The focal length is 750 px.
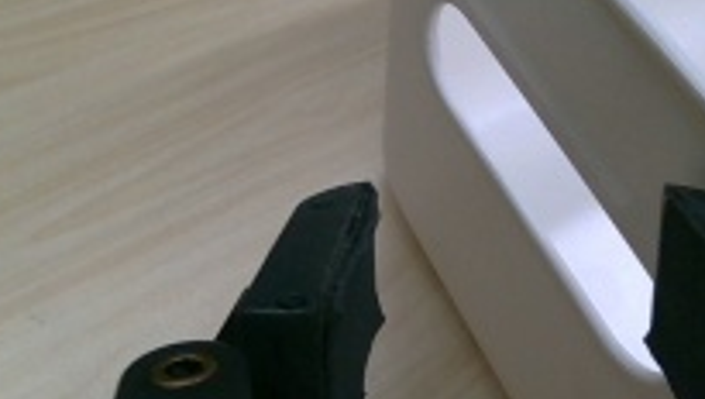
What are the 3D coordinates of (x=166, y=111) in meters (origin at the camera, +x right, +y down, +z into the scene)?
(-0.063, -0.030, 0.271)

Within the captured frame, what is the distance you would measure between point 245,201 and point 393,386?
7.9 cm

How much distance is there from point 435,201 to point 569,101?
0.276ft

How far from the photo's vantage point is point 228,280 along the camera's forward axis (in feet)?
0.776

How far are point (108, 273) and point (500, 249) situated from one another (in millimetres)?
123

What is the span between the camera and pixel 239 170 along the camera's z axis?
0.848ft

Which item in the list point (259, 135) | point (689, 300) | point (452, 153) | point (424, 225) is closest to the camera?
point (689, 300)

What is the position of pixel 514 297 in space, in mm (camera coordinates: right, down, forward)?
(41, 25, 183)

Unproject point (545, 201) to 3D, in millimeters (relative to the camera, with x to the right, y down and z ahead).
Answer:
(66, 1, 248)

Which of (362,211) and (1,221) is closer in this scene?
(362,211)

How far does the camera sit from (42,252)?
0.789 ft

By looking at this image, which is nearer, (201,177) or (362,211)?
(362,211)

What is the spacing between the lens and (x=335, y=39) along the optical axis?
0.293 meters

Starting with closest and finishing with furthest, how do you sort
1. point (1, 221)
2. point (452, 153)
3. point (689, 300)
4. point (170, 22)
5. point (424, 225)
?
point (689, 300) → point (452, 153) → point (424, 225) → point (1, 221) → point (170, 22)

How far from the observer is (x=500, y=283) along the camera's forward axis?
0.615 ft

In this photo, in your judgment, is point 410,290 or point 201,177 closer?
point 410,290

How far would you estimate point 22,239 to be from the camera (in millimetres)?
243

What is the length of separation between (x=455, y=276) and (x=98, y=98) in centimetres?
14.3

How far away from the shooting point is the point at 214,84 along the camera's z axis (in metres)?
0.278

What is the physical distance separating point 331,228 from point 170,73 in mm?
205

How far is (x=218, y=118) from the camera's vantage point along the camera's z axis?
27.0cm

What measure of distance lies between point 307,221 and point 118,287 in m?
0.156

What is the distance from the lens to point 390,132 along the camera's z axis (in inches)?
8.92
